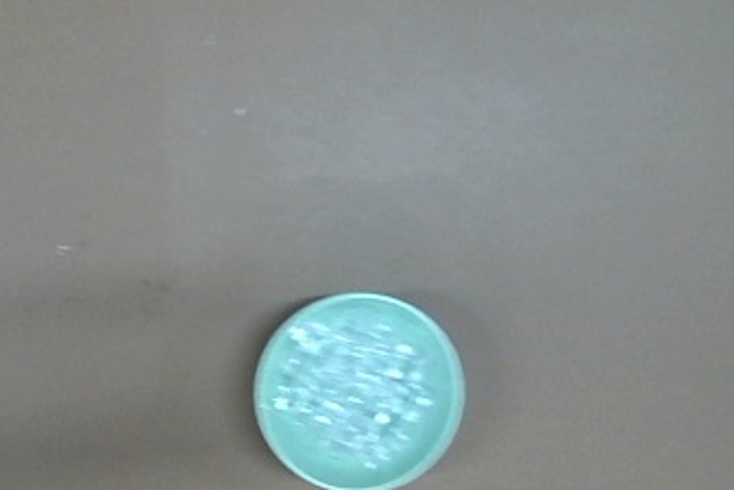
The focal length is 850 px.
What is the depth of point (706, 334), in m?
0.618
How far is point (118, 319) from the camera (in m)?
0.594
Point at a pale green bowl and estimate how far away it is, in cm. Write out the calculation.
Pixel: (358, 382)
Edges: (255, 394), (462, 394)
Size in the image = 462 - 255 = 207 px
Real size ≈ 13.9 cm
Distance from the camera = focal length · real size / size in the image = 850 · 13.9 / 207 = 57.1 cm
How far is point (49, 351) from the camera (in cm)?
59.4
